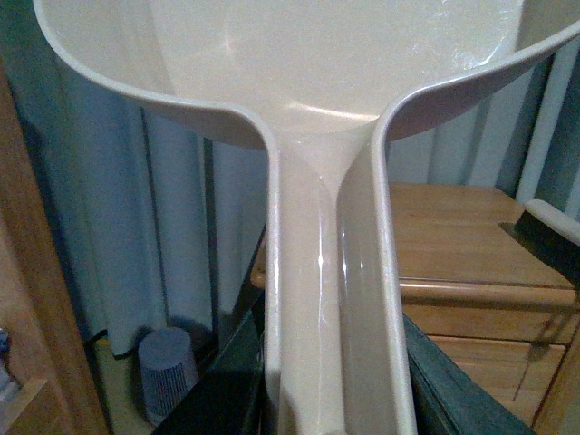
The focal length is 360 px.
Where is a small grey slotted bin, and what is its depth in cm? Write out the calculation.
Location: (168, 372)
Endpoints: (142, 379), (196, 372)
Size in pixels = √((196 - 142)² + (379 - 372)²) = 54 px
Physical size ≈ 11.9 cm
Depth = focal length × physical size / size in pixels = 360 × 11.9 / 54 = 79.3 cm
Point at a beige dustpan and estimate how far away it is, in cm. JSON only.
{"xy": [299, 73], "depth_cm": 17.3}
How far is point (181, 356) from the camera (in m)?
0.800
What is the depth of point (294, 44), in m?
0.176
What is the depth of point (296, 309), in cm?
8.3
